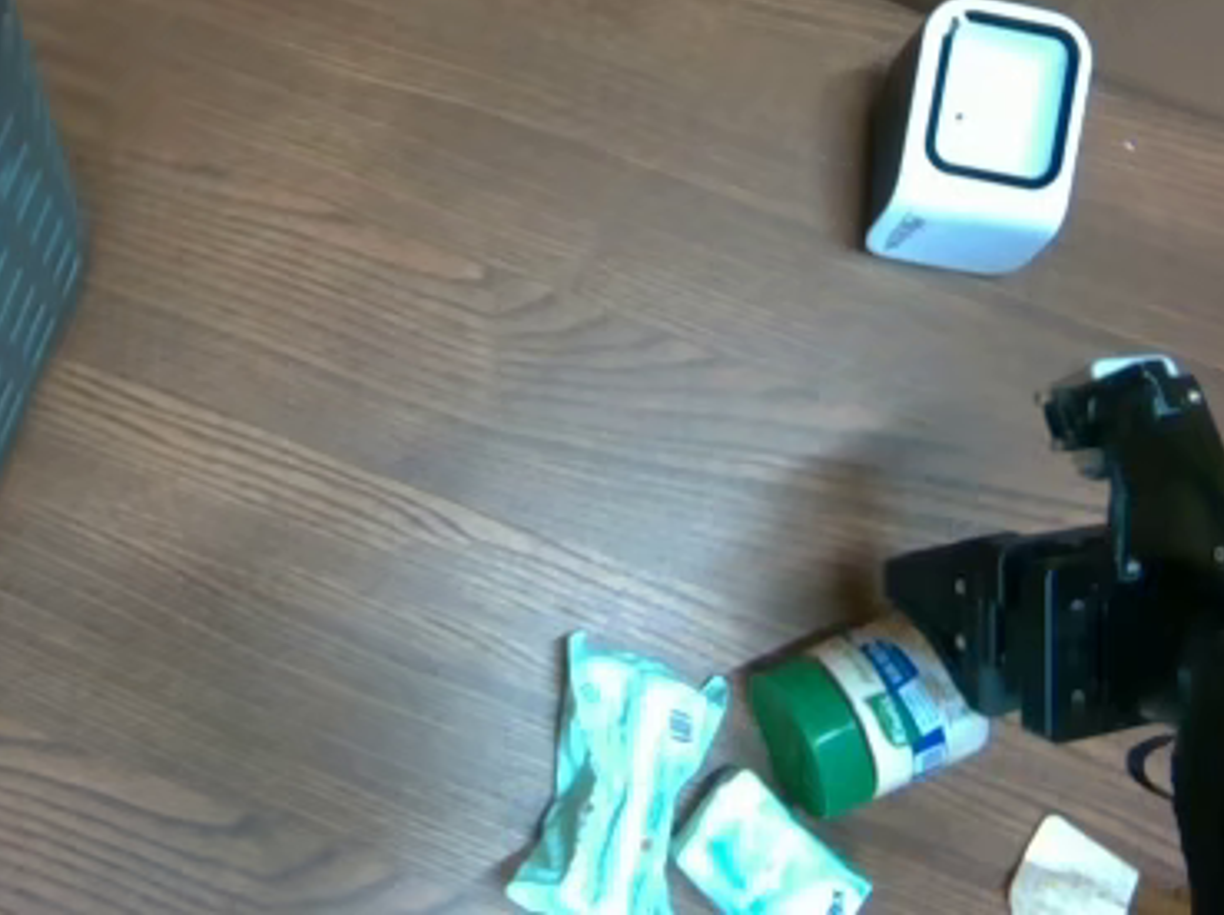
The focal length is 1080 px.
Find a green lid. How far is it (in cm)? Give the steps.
Location: (801, 701)
Endpoints: (786, 663), (840, 812)
Span in pixels = sqrt((840 - 786)**2 + (812 - 663)**2) = 158 px
Real span ~ 6.3 cm
Distance from the camera = focal length * real span / span in pixels = 1080 * 6.3 / 158 = 43.1 cm
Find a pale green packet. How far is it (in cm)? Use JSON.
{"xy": [645, 717], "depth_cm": 48.4}
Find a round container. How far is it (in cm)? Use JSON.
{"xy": [867, 714], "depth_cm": 44.8}
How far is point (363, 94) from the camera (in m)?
0.595
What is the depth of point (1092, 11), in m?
0.615
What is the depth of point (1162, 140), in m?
0.644
